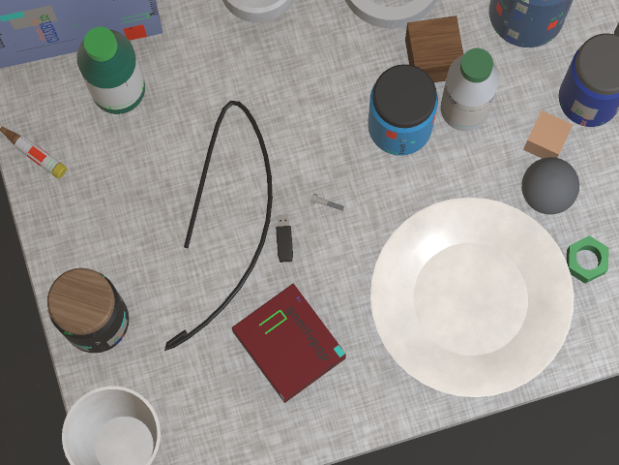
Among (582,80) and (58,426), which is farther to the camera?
(58,426)

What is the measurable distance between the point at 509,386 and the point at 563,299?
102mm

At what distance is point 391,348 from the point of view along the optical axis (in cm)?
154.7

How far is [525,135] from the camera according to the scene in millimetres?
1615

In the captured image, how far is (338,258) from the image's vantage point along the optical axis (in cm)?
158.7

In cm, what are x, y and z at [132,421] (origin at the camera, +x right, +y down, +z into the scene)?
(-17.2, 18.4, 154.7)

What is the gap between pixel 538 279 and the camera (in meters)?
1.571

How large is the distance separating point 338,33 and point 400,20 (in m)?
0.066

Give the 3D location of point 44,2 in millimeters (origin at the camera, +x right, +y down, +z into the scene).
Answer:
(-250, -217, 1501)

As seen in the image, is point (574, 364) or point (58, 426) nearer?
point (574, 364)

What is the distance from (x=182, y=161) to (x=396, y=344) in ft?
0.940

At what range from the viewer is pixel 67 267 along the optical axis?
5.208 ft

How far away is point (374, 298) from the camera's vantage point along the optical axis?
5.112 ft

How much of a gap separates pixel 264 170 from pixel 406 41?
196mm

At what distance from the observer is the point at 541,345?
155.1cm

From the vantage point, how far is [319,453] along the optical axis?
1.542m

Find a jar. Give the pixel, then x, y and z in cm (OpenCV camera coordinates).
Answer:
(402, 109), at (8.9, -11.6, 151.4)

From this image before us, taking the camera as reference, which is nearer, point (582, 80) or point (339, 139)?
point (582, 80)
